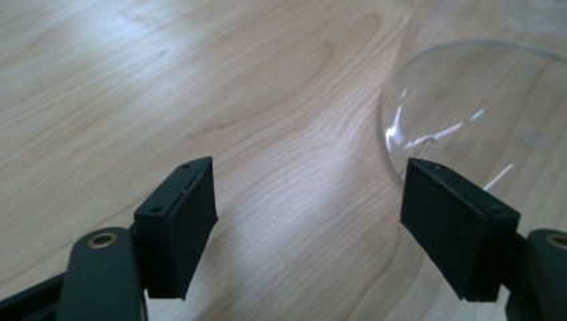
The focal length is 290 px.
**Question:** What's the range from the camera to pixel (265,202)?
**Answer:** 4.8 inches

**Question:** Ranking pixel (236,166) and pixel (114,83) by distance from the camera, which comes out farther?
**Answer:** pixel (114,83)

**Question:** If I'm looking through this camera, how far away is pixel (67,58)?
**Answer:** 6.3 inches

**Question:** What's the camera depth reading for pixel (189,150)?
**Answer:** 5.2 inches

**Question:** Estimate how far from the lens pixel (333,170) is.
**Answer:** 5.1 inches

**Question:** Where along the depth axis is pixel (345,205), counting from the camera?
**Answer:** 4.8 inches

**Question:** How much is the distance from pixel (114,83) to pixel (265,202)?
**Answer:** 4.1 inches

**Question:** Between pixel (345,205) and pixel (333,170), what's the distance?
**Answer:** 0.7 inches

